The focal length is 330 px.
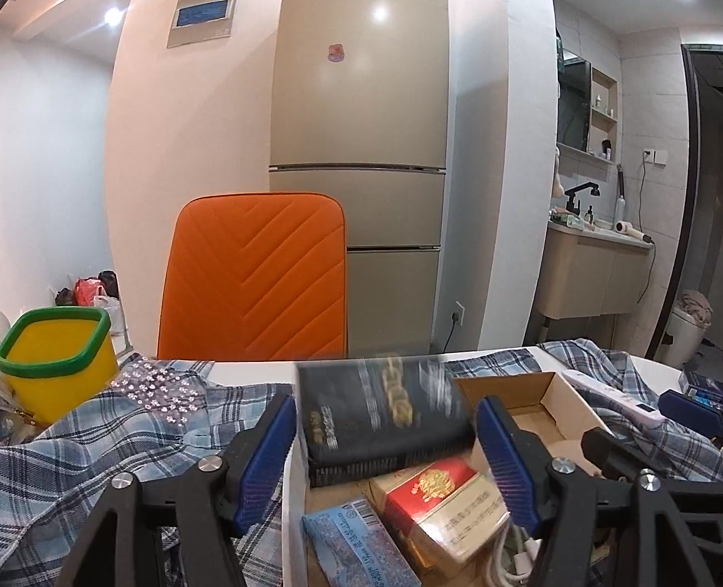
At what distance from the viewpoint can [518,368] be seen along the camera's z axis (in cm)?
35.8

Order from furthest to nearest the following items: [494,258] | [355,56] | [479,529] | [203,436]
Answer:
[494,258] > [355,56] > [203,436] > [479,529]

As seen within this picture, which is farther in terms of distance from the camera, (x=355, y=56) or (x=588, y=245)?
(x=588, y=245)

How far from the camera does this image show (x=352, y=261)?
975 mm

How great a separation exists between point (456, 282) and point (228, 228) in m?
1.14

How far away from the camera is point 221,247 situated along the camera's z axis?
0.53m

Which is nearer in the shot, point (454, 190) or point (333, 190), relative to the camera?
point (333, 190)

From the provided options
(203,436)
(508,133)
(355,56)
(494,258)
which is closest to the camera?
(203,436)

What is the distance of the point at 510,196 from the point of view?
1.05 metres

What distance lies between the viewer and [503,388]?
0.27 metres

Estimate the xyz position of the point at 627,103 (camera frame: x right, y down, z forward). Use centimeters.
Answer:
(165.8, -127.4, 129.3)

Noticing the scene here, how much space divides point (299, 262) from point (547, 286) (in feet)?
3.89

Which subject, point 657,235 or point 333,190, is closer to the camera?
point 333,190

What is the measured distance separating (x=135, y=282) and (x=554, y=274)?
1.98 metres

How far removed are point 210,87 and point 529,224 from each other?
145.7 cm

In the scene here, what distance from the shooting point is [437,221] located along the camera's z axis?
0.97 metres

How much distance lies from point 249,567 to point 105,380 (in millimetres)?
215

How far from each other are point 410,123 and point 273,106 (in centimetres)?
39.3

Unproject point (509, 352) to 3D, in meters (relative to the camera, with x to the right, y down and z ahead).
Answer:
(0.189, 0.074, 0.382)

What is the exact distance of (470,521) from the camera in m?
0.13

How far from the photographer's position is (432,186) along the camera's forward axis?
93.1 cm

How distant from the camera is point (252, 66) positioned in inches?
43.96

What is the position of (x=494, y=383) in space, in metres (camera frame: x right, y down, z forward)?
(0.118, 0.079, 0.265)
